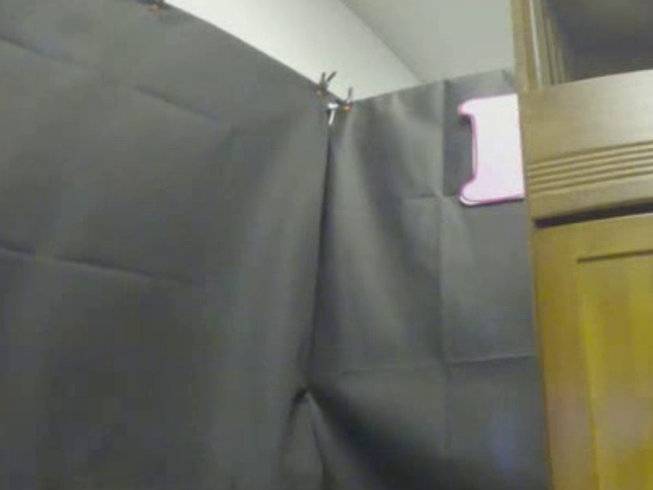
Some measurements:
From where this photo was taken, how far away is the surface at (x=160, y=411)?
About 82.9 cm
Say how far the surface at (x=160, y=411) is from the surface at (x=473, y=28).
About 260.0 cm
Are the camera and the surface at (x=534, y=259) separated by more than 19 cm? Write 1 for yes and 0 for no.
1
